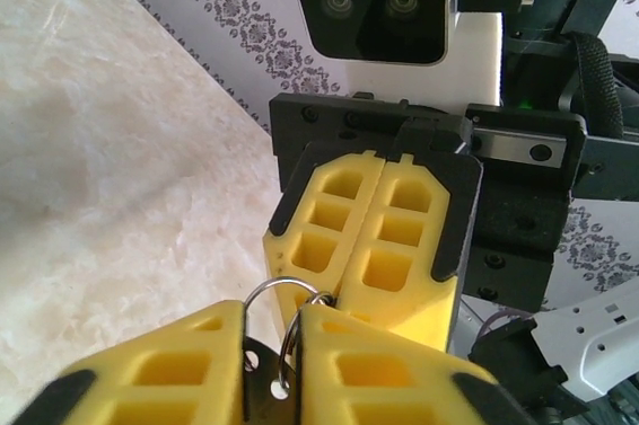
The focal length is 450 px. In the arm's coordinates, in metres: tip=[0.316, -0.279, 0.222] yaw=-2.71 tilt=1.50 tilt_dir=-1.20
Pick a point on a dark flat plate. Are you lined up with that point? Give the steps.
Dark flat plate: pixel (261, 374)
Going straight down, the gripper lands: below the image
Error right in the image ≈ 0.006 m
Error up in the image ≈ -0.004 m
Image right, in the arm's axes = (cos(yaw), sin(yaw)) = (cos(-2.71), sin(-2.71)) = (-0.908, -0.418)
Image up, in the arm's axes = (-sin(yaw), cos(yaw)) = (0.418, -0.908)
Move = error right × image right + error up × image up = 0.006 × (-0.908, -0.418) + (-0.004) × (0.418, -0.908) = (-0.007, 0.001) m
Target = tip + move = (0.316, -0.279) + (-0.007, 0.001) = (0.309, -0.278) m
Length of the move = √((-0.007)² + 0.001²) = 0.007 m
Lined up (within 0.02 m)? 0.007 < 0.02, so yes
